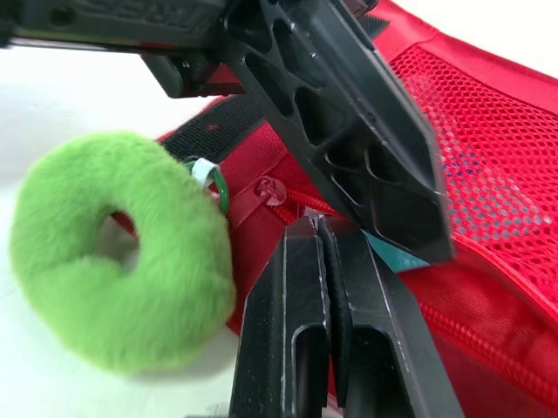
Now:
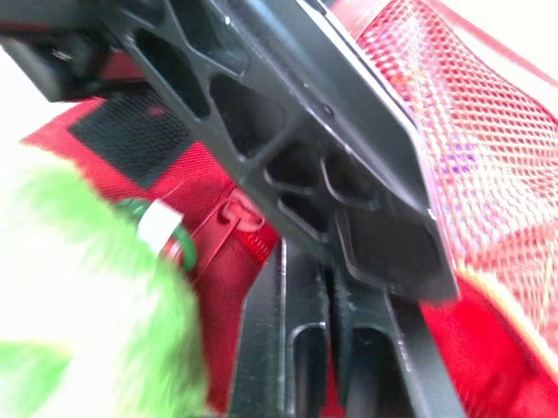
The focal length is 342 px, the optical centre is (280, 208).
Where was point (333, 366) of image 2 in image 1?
on the gripper
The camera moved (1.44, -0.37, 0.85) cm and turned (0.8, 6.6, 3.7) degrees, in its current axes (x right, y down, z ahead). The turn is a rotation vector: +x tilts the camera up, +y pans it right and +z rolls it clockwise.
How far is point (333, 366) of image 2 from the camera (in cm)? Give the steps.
Match in image 1: it moves with the camera, so can't triangulate
Depth by eye ≈ 6.7 cm
